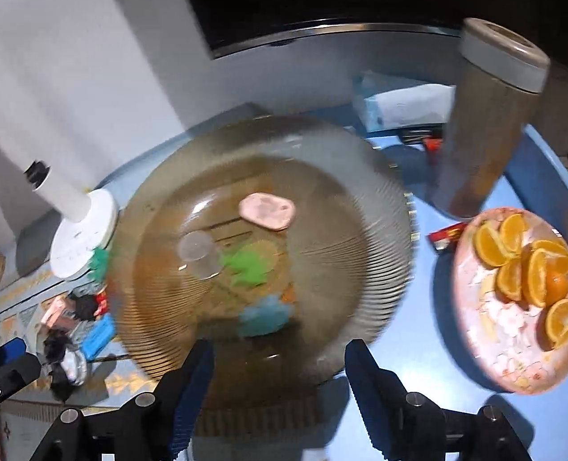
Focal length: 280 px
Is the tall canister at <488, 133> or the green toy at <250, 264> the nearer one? The tall canister.
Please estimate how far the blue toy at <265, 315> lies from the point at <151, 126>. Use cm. Approximately 31.7cm.
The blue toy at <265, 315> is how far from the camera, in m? Approximately 0.241m.
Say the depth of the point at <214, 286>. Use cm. Approximately 26.7cm.
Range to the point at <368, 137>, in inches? Approximately 13.3in.
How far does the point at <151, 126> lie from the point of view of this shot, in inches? Approximately 14.0in.
